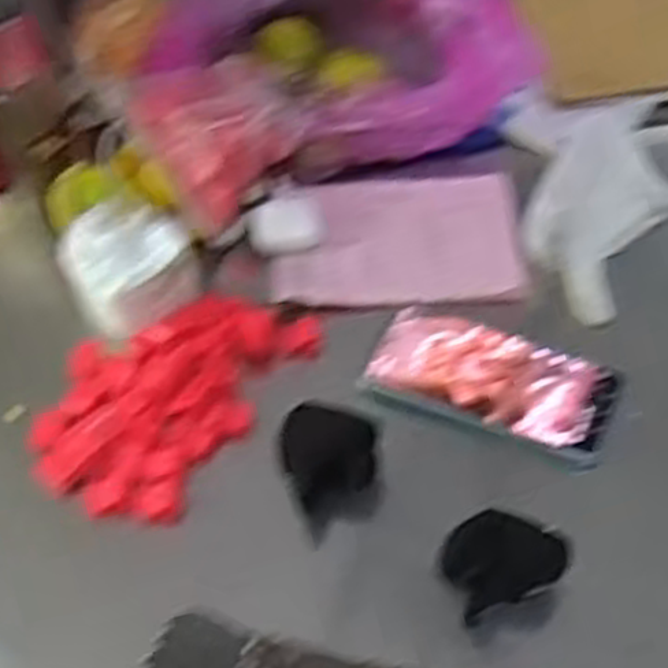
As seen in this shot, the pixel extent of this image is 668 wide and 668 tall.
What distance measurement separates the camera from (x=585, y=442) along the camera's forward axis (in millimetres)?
661

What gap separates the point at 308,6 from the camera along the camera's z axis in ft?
3.081

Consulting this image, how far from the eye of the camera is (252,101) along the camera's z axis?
805 millimetres

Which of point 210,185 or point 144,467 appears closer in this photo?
point 144,467

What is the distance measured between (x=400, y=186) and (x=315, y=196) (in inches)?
2.52

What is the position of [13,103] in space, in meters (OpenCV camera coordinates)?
(-0.223, -0.157, 0.783)

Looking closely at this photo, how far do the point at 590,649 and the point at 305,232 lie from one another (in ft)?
1.180

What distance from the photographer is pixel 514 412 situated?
0.681 metres

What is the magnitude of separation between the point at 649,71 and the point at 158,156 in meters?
0.396

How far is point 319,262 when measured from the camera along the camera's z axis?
78.0 cm

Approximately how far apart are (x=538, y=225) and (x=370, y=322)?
14.1 cm

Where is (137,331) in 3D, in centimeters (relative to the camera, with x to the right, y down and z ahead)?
(-13.4, 0.1, 74.5)

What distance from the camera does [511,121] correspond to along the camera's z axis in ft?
2.877

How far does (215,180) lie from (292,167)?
6.2cm

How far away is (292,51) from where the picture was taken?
89.2 cm

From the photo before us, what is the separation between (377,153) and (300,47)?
0.127 m

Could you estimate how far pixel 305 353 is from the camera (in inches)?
28.63

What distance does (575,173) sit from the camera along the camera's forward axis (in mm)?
795

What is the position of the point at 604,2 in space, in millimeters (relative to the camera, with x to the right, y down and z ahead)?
(222, -266, 918)
